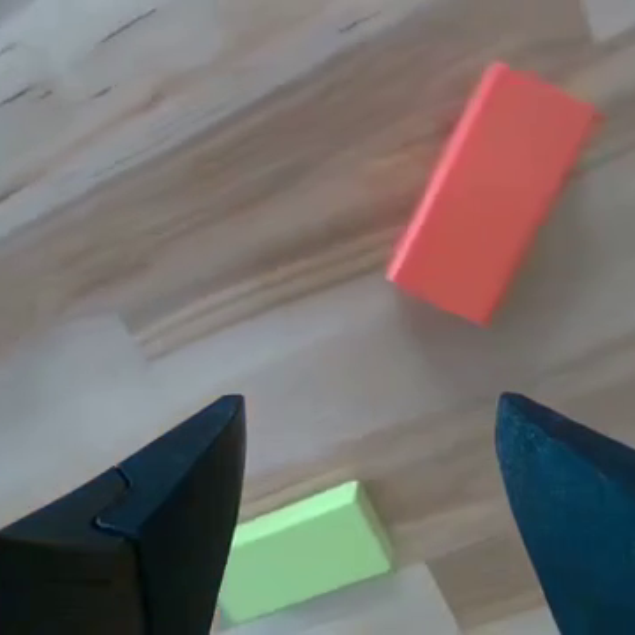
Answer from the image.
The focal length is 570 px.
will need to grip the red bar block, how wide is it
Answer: 3.0 cm
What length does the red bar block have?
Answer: 6.1 cm
